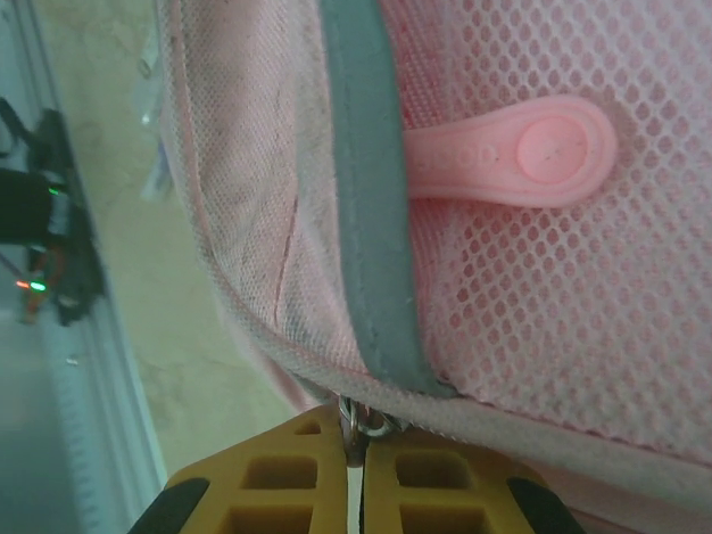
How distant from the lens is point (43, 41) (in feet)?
1.472

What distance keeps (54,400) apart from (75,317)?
8.9 centimetres

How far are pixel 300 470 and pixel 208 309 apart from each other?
20.9cm

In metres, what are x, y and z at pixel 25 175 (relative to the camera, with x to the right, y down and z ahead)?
(-0.279, -0.077, 0.374)

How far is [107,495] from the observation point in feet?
1.092

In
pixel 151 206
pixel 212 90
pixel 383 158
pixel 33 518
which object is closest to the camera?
pixel 383 158

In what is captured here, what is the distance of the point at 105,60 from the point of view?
0.364 meters

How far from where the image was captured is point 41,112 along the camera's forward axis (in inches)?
17.16

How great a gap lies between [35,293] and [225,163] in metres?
0.420

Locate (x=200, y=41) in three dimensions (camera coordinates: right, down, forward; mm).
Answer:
(-30, -43, 84)

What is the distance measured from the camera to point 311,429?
0.080 metres

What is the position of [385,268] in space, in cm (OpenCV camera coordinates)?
(0.4, 0.0, 6.3)

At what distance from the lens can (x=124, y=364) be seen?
32.5 centimetres

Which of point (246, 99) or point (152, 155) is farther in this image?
point (152, 155)

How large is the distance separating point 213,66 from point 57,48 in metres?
0.463

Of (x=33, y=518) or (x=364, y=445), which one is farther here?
(x=33, y=518)

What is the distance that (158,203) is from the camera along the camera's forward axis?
0.999 feet

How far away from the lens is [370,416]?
3.12 inches

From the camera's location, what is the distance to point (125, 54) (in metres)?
0.342

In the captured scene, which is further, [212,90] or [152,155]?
[152,155]

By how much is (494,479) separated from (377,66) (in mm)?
61

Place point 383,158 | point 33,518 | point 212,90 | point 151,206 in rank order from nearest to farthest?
point 383,158 → point 212,90 → point 151,206 → point 33,518
